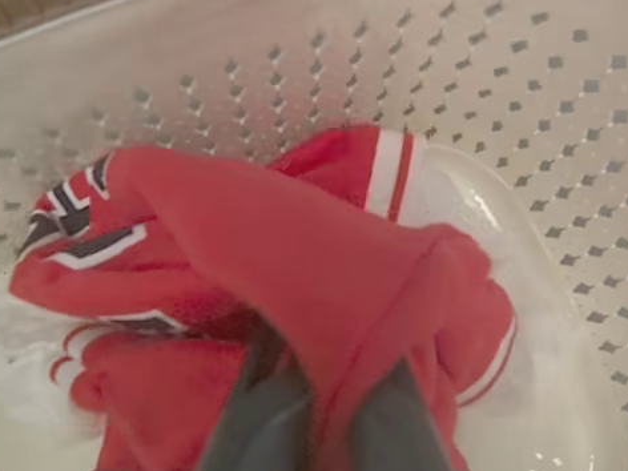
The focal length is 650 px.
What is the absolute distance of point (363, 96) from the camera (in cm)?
21.8

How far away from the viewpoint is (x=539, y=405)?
0.275 m

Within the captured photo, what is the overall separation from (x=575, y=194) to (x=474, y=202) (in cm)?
4.5

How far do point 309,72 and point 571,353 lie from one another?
16.5 centimetres

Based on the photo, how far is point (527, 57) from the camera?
0.670 feet

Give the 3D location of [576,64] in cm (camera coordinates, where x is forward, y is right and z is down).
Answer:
(19.8, 8.0, -5.2)

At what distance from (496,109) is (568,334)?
0.336 feet

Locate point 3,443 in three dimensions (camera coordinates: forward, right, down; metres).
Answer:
(0.255, -0.120, 0.081)

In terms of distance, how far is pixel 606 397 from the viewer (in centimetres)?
26.7

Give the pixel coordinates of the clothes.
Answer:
[292, 254]

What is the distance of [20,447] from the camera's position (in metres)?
0.255

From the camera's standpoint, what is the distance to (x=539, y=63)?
205 mm

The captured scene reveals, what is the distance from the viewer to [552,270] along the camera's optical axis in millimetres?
265

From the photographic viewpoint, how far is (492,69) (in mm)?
213
